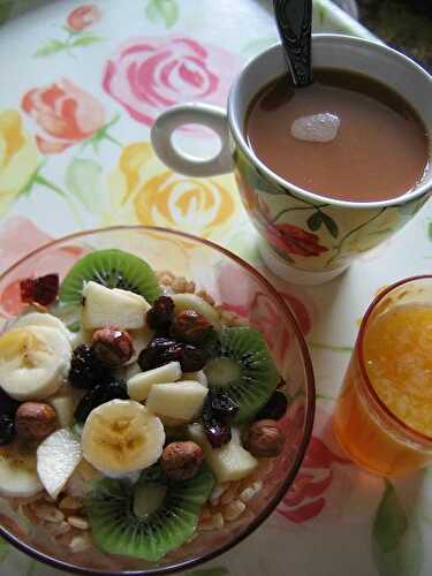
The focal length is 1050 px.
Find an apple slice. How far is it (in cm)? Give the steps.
Position in the image: (58, 460)
Edge pixels: (50, 494), (66, 430)
Size in the image = sqrt((66 - 50)**2 + (494 - 430)**2) = 66 px
Real size ~ 2.4 cm
Depth = focal length * real size / size in the image = 1050 * 2.4 / 66 = 38.2 cm
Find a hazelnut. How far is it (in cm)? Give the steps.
Position in the image: (181, 460)
Edge pixels: (163, 469), (202, 452)
Size in the image = sqrt((202 - 163)**2 + (469 - 452)**2) = 43 px
Real size ~ 1.5 cm
Depth = focal length * real size / size in the image = 1050 * 1.5 / 43 = 36.6 cm
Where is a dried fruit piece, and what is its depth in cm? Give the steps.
Position in the image: (171, 354)
Edge pixels: (141, 353), (204, 357)
Size in the image = sqrt((204 - 141)**2 + (357 - 353)**2) = 63 px
Real size ~ 2.4 cm
Depth = focal length * real size / size in the image = 1050 * 2.4 / 63 = 40.0 cm
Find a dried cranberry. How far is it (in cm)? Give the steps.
Position in the image: (214, 426)
Edge pixels: (205, 399), (222, 445)
Size in the image = sqrt((222 - 205)**2 + (445 - 399)**2) = 49 px
Real size ~ 1.8 cm
Depth = focal length * real size / size in the image = 1050 * 1.8 / 49 = 38.6 cm
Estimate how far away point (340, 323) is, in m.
0.436
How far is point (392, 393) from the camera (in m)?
0.383
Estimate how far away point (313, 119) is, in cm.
41.1
